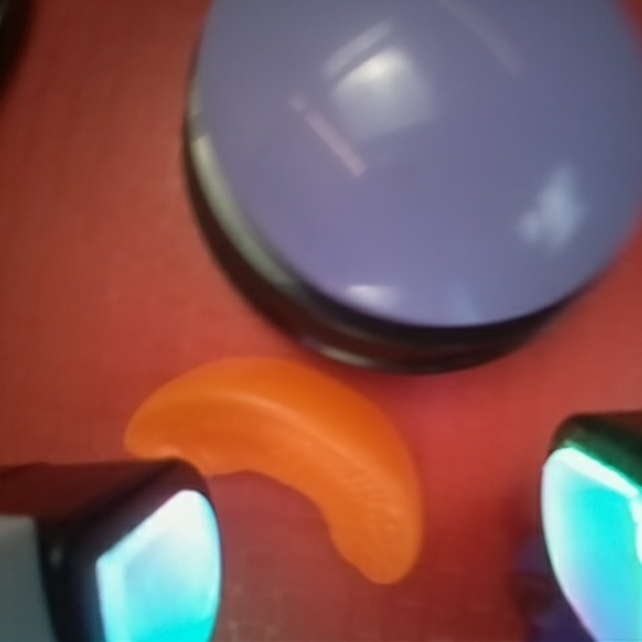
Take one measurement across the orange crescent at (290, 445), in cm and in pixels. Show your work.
True size ≈ 5.4 cm
Edges: (169, 382), (423, 516)
Size in the image = sqrt((423 - 169)^2 + (516 - 382)^2) = 287 px
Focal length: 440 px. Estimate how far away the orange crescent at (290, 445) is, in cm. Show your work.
Distance from the camera = focal length * true size / size in the image = 440 * 5.4 / 287 = 8.3 cm
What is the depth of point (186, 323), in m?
0.087
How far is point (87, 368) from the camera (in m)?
0.085
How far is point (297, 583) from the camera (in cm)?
8.7
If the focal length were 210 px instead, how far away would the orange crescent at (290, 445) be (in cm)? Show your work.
Distance from the camera = focal length * true size / size in the image = 210 * 5.4 / 287 = 4.0 cm
